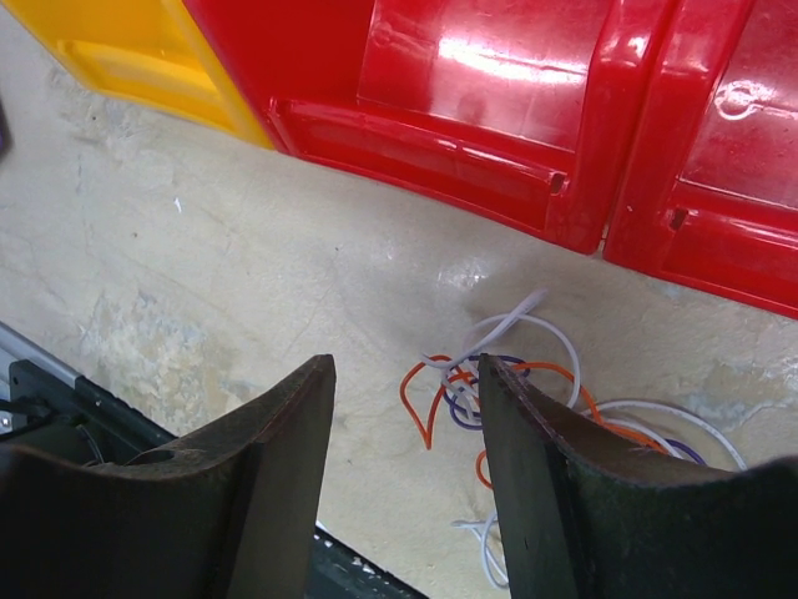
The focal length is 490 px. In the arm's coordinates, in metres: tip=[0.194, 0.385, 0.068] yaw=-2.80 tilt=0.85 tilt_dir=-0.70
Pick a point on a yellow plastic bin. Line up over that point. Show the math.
Yellow plastic bin: pixel (137, 55)
Spot straight below the gripper: (472, 333)
Error right in the image: about -0.122 m
Error up in the image: about 0.108 m
Image right, in the arm's axes = (cos(yaw), sin(yaw)) = (cos(-2.80), sin(-2.80)) = (-0.942, -0.335)
Image up, in the arm's axes = (-sin(yaw), cos(yaw)) = (0.335, -0.942)
Move = error right * image right + error up * image up = -0.122 * (-0.942, -0.335) + 0.108 * (0.335, -0.942) = (0.151, -0.061) m
Target = tip + move = (0.194, 0.385) + (0.151, -0.061) = (0.345, 0.324) m
Distance to move = sqrt(0.151^2 + (-0.061)^2) = 0.163 m
Lined up already (within 0.02 m)? 0.163 >= 0.02, so no
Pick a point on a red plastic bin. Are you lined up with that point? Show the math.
Red plastic bin: pixel (491, 106)
Spot straight below the gripper: (472, 333)
Error right in the image: about 0.007 m
Error up in the image: about 0.083 m
Image right, in the arm's axes = (cos(yaw), sin(yaw)) = (cos(-2.80), sin(-2.80)) = (-0.942, -0.335)
Image up, in the arm's axes = (-sin(yaw), cos(yaw)) = (0.335, -0.942)
Move = error right * image right + error up * image up = 0.007 * (-0.942, -0.335) + 0.083 * (0.335, -0.942) = (0.021, -0.081) m
Target = tip + move = (0.194, 0.385) + (0.021, -0.081) = (0.215, 0.304) m
Distance to move = sqrt(0.021^2 + (-0.081)^2) = 0.084 m
Lined up (within 0.02 m)? 0.084 >= 0.02, so no
